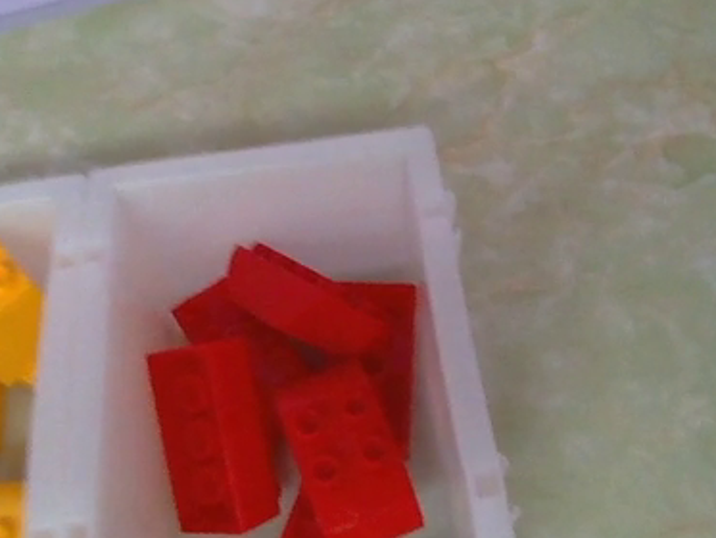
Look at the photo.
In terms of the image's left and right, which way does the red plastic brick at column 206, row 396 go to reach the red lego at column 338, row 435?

right

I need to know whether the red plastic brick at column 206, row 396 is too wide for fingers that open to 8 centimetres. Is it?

No

